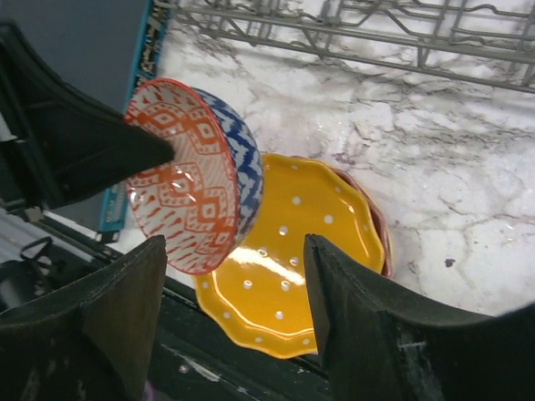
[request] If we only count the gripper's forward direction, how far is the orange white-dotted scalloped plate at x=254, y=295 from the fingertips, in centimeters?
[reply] 7.9 centimeters in the pointing direction.
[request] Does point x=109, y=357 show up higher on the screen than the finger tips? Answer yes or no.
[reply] No.
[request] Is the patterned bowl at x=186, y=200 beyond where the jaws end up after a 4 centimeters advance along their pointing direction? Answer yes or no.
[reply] Yes
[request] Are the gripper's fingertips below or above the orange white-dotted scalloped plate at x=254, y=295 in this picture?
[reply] In the picture, the gripper's fingertips are above the orange white-dotted scalloped plate at x=254, y=295.
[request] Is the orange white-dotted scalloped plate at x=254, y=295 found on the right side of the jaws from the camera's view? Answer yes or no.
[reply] Yes
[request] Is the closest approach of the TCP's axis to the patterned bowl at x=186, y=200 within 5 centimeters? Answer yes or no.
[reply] No
